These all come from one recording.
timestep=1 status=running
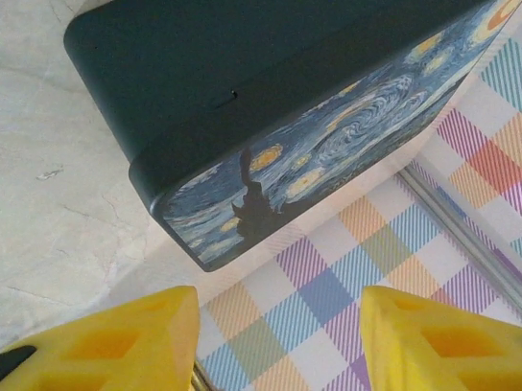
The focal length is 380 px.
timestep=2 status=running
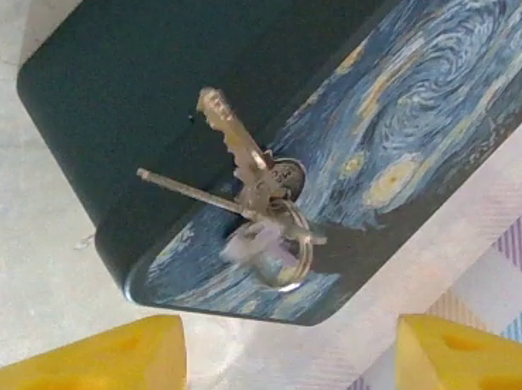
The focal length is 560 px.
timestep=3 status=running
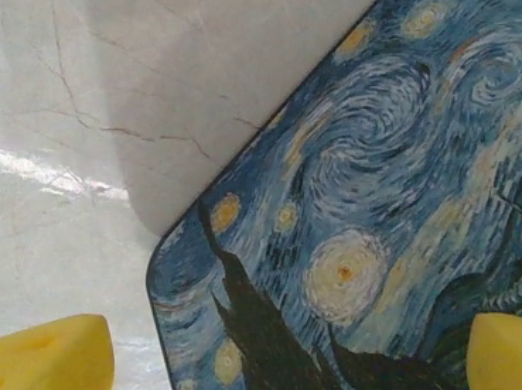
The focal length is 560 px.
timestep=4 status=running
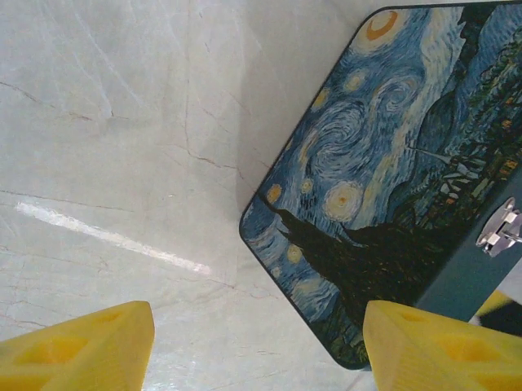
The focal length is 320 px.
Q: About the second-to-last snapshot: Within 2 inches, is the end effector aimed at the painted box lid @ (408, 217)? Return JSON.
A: {"value": true}
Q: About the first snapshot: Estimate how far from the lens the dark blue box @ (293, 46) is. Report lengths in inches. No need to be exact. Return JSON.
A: {"value_in": 5}
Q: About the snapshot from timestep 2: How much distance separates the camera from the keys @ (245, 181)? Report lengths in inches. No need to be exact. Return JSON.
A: {"value_in": 5}
